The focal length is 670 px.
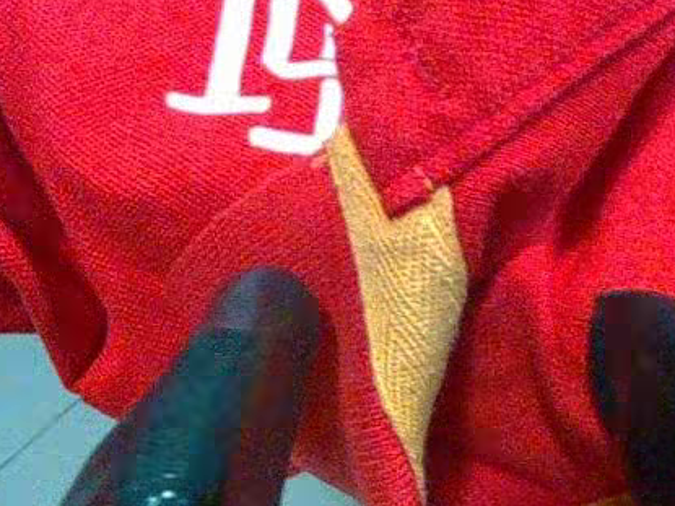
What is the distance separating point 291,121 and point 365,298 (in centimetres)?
4.8

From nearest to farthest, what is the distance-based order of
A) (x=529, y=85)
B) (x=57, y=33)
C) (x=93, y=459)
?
(x=93, y=459) → (x=529, y=85) → (x=57, y=33)

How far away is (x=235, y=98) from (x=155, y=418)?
0.081 m

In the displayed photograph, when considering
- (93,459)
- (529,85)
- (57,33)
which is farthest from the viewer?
(57,33)

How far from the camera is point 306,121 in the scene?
13.0 cm

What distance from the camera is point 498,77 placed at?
0.292 ft

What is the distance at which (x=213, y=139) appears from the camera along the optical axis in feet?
0.425

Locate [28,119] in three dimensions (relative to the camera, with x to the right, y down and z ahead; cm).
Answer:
(-6.0, -2.6, 13.6)

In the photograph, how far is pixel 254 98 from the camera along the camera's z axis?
0.133 m

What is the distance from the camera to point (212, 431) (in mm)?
66

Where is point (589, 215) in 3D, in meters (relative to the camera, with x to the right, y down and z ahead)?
(0.043, -0.006, 0.110)

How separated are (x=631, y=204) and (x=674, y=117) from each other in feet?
0.060

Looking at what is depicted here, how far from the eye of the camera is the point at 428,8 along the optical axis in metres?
0.092

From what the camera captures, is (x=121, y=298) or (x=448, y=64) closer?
(x=448, y=64)

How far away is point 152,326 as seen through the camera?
5.59 inches

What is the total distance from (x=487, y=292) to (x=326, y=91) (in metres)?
0.054

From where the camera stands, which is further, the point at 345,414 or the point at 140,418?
the point at 345,414

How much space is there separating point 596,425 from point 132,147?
3.81 inches

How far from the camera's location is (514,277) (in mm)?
106

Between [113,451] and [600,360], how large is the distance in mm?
68

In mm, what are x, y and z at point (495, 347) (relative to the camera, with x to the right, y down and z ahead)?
(26, 16, 109)

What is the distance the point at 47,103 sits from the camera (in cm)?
13.4

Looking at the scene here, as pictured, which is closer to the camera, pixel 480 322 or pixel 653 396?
pixel 653 396
